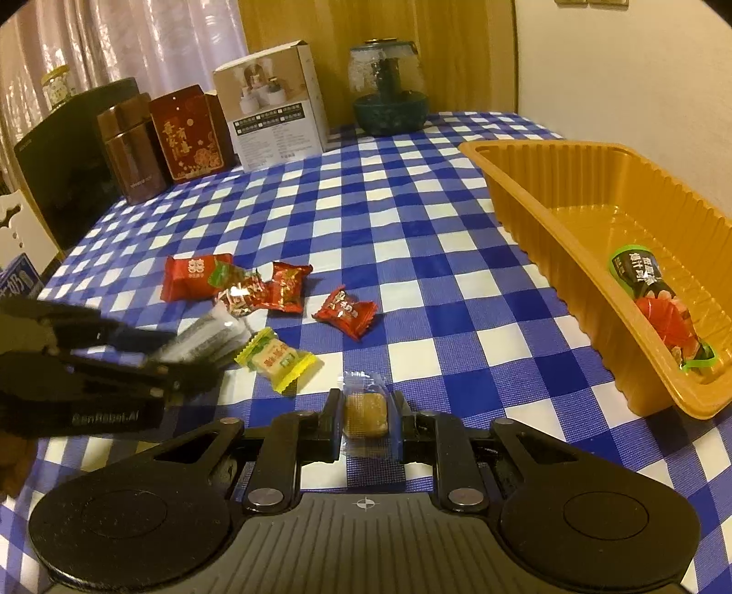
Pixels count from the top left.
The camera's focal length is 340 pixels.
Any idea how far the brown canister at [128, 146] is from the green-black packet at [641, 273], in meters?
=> 0.709 meters.
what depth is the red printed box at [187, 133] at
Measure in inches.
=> 18.0 inches.
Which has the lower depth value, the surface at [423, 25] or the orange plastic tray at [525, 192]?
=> The orange plastic tray at [525, 192].
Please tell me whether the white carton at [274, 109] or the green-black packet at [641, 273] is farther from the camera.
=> The white carton.
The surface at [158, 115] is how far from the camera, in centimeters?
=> 42.4 centimeters.
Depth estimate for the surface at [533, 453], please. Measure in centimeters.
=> 7.5 centimeters.
